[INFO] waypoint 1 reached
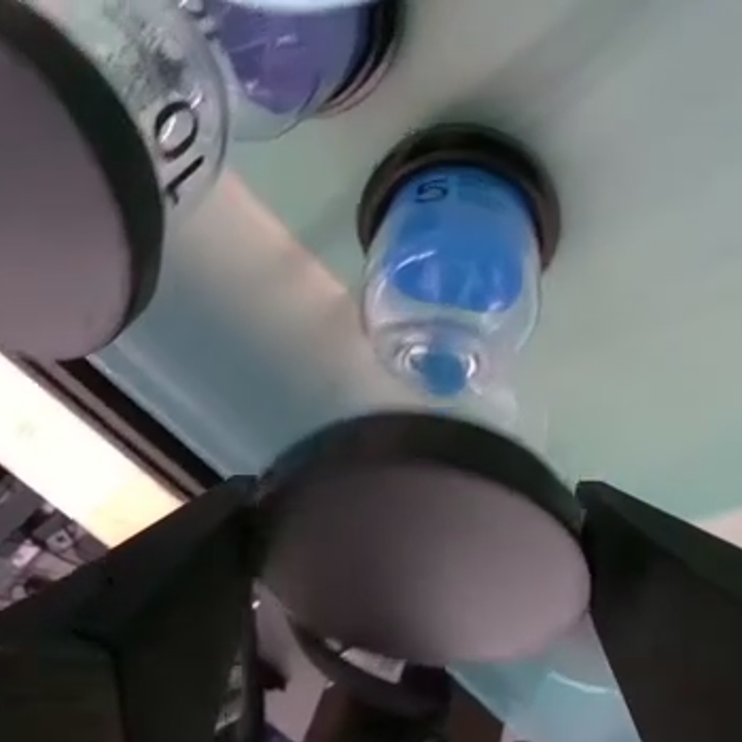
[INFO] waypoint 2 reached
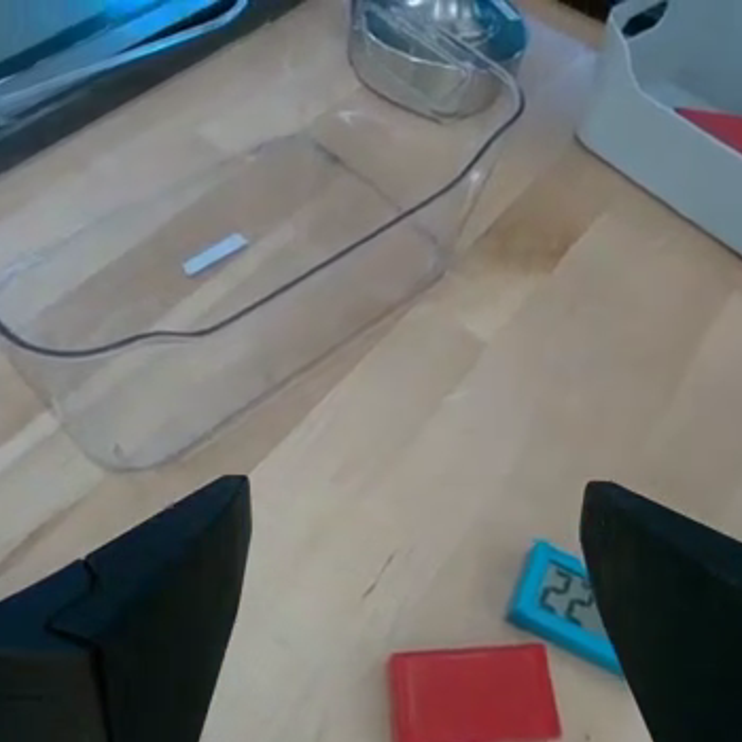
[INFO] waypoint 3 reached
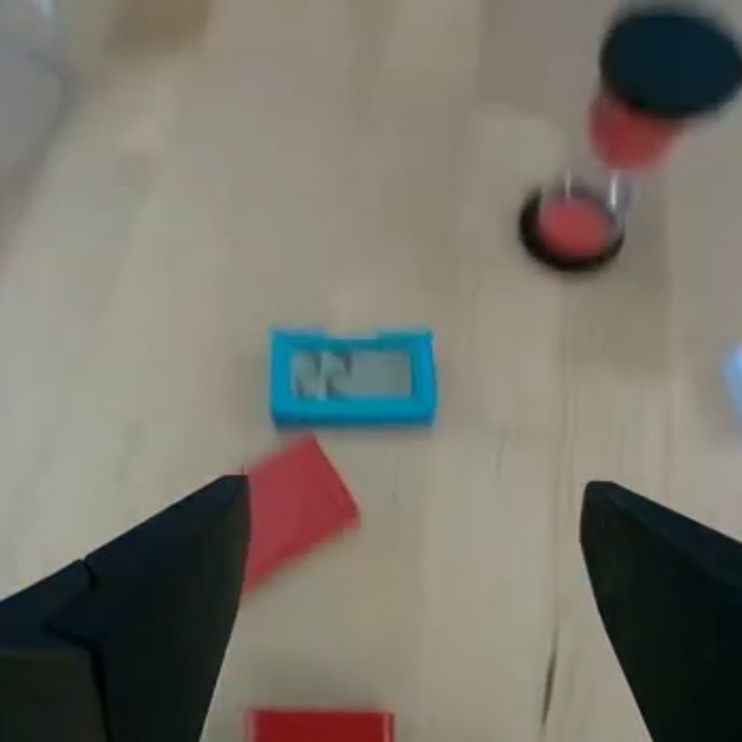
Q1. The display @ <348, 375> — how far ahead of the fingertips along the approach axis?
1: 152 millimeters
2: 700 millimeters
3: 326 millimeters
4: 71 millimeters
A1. 1

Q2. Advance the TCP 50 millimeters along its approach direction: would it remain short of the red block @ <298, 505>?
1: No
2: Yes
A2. 2

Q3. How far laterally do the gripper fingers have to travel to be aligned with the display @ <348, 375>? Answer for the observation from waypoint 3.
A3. left: 11 millimeters

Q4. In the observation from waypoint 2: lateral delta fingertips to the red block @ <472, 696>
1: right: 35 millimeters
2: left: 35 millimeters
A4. 1

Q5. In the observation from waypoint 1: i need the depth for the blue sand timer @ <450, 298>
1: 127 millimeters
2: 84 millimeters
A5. 1

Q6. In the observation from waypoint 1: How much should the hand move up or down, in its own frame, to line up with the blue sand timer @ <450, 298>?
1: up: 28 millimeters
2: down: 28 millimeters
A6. 1

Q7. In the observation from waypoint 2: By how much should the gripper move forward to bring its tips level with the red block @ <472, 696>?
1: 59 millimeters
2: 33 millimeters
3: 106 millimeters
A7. 3

